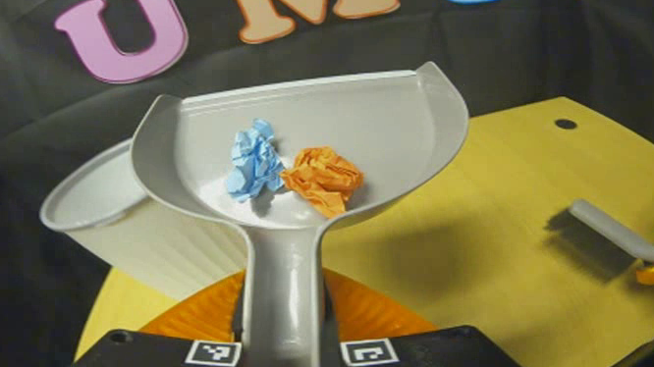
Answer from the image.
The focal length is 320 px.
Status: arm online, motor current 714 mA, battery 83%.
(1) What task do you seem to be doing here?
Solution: Clearing up crumpled paper, probably to tip it into a bin.
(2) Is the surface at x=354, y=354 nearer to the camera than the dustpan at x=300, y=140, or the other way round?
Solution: the surface at x=354, y=354
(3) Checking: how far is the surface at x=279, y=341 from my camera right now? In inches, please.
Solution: 4.0 inches
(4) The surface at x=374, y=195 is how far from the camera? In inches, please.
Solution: 7.2 inches
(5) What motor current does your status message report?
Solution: 714 mA
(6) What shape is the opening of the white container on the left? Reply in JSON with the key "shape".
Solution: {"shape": "round"}
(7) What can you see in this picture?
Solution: A grey dustpan holding a blue and an orange piece of crumpled paper is held up over a yellow table, with a white bin to its left and a dark backdrop with colourful letters behind.
